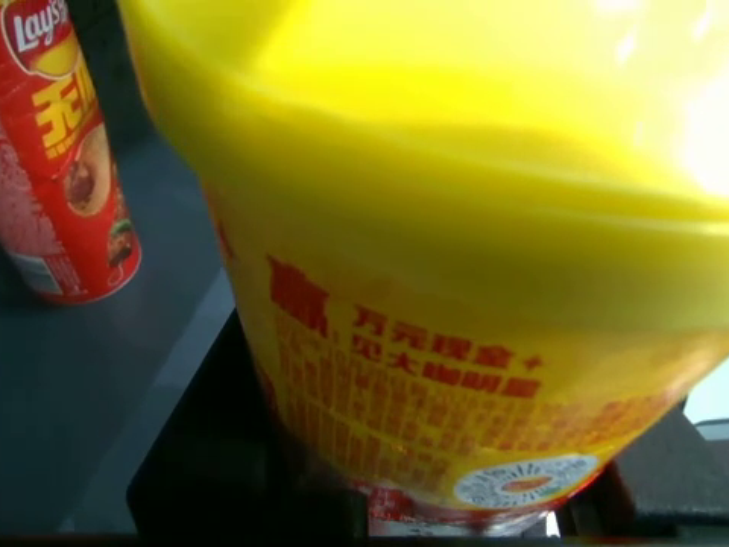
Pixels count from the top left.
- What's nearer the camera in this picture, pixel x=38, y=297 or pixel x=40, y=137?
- Pixel x=40, y=137.
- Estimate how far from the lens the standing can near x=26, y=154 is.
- 20.9 cm.
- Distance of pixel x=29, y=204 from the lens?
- 22.7 cm.
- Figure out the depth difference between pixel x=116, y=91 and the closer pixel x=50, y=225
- 16.2 cm.
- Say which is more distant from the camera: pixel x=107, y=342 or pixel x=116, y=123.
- Pixel x=116, y=123.
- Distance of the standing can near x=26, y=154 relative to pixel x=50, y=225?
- 4.1 cm.
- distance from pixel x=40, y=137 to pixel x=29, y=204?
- 3.6 cm.
